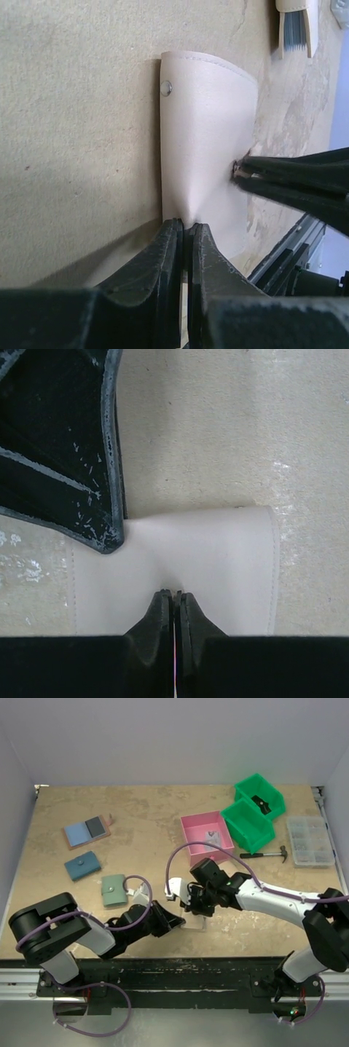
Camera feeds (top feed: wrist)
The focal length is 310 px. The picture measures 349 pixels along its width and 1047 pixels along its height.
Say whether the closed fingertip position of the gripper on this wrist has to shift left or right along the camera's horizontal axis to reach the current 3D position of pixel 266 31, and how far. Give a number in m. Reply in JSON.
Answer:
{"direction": "right", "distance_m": 0.070}

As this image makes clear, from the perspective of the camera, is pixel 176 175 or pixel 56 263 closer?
pixel 56 263

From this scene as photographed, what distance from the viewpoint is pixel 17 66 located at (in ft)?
0.33

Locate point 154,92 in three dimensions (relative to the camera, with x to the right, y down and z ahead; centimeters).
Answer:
(-0.9, -3.9, 15.1)

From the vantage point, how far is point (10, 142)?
101 mm

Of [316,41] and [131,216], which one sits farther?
[316,41]

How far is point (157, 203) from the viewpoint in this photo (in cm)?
16.6

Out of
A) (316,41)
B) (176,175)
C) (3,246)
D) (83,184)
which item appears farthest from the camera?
(316,41)

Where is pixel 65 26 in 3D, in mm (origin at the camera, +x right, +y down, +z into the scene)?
(-37, -50, 109)

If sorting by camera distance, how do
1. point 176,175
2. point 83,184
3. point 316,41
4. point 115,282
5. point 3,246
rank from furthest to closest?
point 316,41, point 176,175, point 83,184, point 3,246, point 115,282

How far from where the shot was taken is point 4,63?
3.78 inches

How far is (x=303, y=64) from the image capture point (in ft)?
1.16

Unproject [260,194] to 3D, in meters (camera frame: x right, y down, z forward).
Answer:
(0.043, 0.010, 0.152)

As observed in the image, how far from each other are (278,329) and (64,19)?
0.374ft

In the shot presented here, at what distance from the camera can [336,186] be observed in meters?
0.12

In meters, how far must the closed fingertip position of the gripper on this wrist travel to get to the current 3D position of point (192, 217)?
0.006

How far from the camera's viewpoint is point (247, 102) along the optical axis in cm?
17.8

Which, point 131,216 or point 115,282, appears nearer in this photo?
point 115,282

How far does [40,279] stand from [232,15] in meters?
0.19

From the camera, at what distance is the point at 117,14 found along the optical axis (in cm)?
12.6

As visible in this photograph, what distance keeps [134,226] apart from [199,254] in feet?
0.20

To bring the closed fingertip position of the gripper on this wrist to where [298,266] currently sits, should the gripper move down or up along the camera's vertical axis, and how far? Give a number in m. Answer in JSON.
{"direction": "down", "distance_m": 0.107}

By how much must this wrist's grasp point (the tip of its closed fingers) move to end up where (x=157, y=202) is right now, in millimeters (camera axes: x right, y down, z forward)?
(-15, -10, 18)

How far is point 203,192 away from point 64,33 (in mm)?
89

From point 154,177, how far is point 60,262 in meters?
0.06

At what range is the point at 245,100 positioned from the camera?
6.90 inches

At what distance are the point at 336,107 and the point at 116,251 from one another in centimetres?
60.0
